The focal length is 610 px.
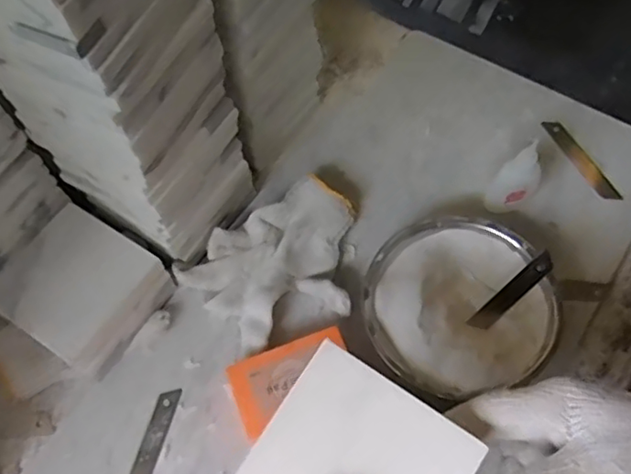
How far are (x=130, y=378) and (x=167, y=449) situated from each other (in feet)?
0.22

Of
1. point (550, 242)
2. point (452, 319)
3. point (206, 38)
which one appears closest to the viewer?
point (206, 38)

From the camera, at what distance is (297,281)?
0.53 m

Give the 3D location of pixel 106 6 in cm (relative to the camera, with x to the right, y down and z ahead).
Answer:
(-10.3, -11.4, 30.2)

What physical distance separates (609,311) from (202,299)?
0.35 m

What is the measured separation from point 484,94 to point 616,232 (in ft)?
0.60

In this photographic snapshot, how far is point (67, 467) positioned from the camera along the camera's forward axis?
471 mm

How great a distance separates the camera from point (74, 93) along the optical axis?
0.34 meters

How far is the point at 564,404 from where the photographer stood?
1.026 feet

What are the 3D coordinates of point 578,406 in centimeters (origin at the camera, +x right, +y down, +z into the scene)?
(13.4, 8.6, 31.0)

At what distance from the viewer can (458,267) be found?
511 millimetres

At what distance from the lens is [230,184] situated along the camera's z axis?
52.4 cm

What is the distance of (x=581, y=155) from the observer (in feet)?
1.93

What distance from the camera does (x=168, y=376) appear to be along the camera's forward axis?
50.2cm

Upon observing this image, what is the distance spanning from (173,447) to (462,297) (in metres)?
0.26

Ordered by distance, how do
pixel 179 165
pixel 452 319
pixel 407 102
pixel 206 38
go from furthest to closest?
pixel 407 102 > pixel 452 319 > pixel 179 165 > pixel 206 38

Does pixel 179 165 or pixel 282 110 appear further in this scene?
pixel 282 110

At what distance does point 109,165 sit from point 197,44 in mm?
98

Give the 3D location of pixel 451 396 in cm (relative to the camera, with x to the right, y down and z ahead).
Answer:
(10.0, 11.7, 44.8)

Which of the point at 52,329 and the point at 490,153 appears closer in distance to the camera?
the point at 52,329

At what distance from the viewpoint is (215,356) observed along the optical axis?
0.51 m

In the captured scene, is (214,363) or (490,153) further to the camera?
(490,153)

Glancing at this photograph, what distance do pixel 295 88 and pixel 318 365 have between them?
317 millimetres
